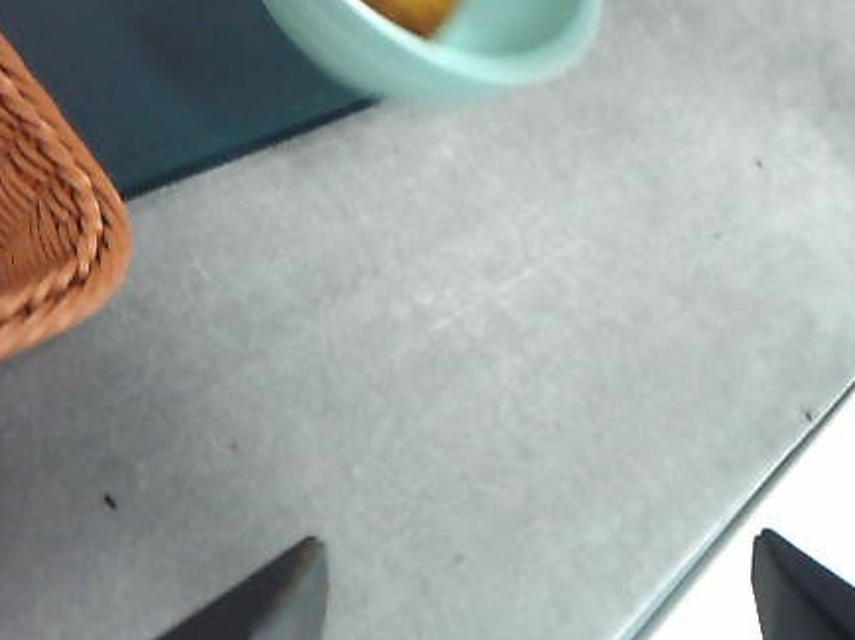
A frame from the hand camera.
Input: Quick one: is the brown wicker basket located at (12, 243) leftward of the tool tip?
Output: Yes
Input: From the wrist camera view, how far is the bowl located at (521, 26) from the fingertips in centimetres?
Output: 27 centimeters
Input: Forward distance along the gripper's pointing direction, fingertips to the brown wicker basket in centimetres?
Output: 18 centimeters
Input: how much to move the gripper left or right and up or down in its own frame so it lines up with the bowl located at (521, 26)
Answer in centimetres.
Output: Left 1 centimeter, then up 6 centimeters
